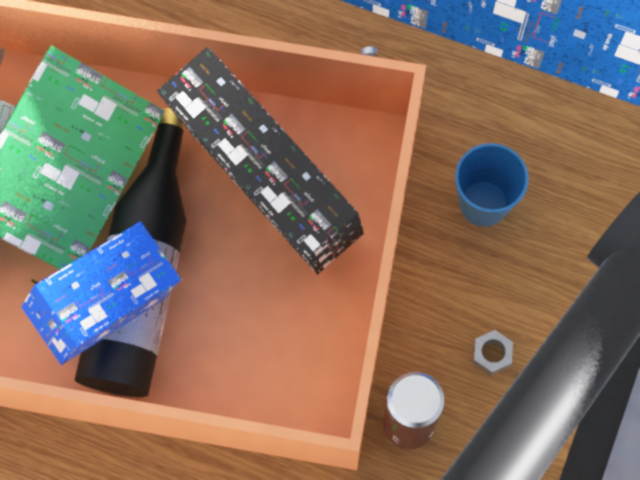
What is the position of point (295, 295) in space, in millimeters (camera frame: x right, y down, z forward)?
(-26, 58, 1514)

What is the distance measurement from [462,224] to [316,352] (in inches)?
8.26

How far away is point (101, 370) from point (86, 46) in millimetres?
365

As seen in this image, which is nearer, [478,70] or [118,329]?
[118,329]

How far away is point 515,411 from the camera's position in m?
1.067

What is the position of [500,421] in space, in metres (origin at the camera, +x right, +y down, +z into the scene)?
(0.133, 0.134, 1.062)

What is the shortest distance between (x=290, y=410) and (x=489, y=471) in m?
0.474

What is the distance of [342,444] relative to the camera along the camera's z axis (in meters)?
1.350

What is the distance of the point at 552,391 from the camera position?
1079 millimetres

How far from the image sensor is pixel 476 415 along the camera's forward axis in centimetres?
147.8

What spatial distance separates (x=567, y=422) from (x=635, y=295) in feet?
0.439

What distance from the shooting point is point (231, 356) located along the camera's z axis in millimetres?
1495

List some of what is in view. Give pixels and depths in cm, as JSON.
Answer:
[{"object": "box", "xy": [262, 160], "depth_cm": 135.7}, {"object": "book", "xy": [68, 157], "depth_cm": 146.2}]

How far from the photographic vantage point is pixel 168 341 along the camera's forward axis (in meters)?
1.501

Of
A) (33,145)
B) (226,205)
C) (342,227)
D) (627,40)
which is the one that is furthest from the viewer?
(627,40)

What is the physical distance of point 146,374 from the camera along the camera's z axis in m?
1.436

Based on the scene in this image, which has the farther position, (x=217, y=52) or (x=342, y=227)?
(x=217, y=52)

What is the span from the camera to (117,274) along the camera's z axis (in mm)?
1365
